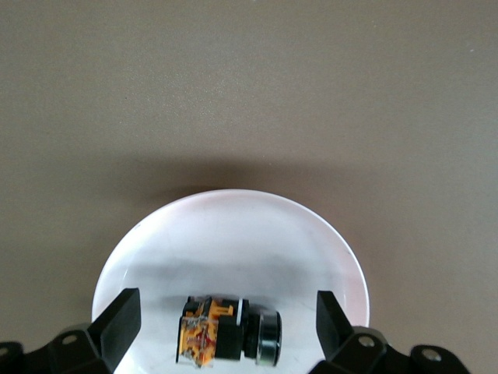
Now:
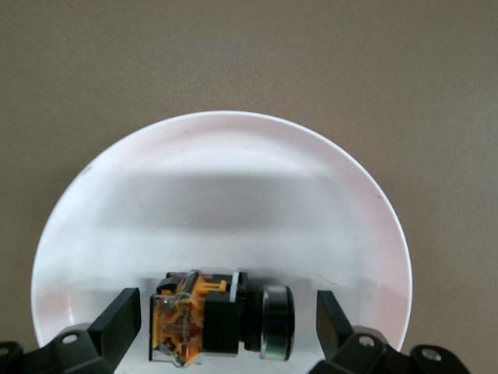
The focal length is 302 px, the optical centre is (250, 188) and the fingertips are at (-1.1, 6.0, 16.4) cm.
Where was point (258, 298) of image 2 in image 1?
[256, 320]
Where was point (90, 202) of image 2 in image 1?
[138, 248]
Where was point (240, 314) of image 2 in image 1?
[243, 333]
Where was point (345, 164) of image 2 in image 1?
[323, 226]
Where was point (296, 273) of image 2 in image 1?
[285, 300]
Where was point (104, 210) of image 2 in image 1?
[146, 253]
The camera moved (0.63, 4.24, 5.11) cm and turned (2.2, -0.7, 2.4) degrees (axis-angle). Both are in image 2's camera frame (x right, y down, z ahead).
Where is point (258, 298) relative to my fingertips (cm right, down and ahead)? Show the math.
In image 1: (256, 320)
Lens distortion: small
Without the rotation = (256, 320) rotated by (-2.2, 0.7, -2.4) degrees = (266, 334)
Shift in y = 334 − 298 = 36 px
Pixels from centre = 334 − 188 = 146 px
Depth = (focal length × move down − pixels from centre × move ahead) ÷ shift = (302 × 4.24 − 146 × 5.11) ÷ 36 = (1280.48 − 746.06) ÷ 36 = 534.42 ÷ 36 = 14.8 cm
Right of the camera = (x − centre x) × depth ÷ focal length = (258 − 250) × 14.8 ÷ 302 = 0.4 cm
Down from the camera = (y − centre y) × depth ÷ focal length = (298 − 188) × 14.8 ÷ 302 = 5.4 cm
Offset = (right, down, depth) − fingertips = (0.4, 5.4, 14.8) − (-1.1, 6.0, 16.4) = (1.5, -0.6, -1.6) cm
Would the fingertips close on that exact spot? yes
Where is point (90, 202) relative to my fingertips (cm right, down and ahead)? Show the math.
In image 1: (138, 248)
Lens distortion: small
Without the rotation = (138, 248) rotated by (-2.2, 0.7, -2.4) degrees = (144, 264)
Shift in y = 264 − 202 = 62 px
Pixels from centre = 264 − 188 = 76 px
Depth = (focal length × move down − pixels from centre × move ahead) ÷ shift = (302 × 4.24 − 76 × 5.11) ÷ 62 = (1280.48 − 388.36) ÷ 62 = 892.12 ÷ 62 = 14.4 cm
Right of the camera = (x − centre x) × depth ÷ focal length = (90 − 250) × 14.4 ÷ 302 = -7.6 cm
Down from the camera = (y − centre y) × depth ÷ focal length = (202 − 188) × 14.4 ÷ 302 = 0.7 cm
Offset = (right, down, depth) − fingertips = (-7.6, 0.7, 14.4) − (-1.1, 6.0, 16.4) = (-6.5, -5.3, -2.0) cm
Would the fingertips close on that exact spot? no
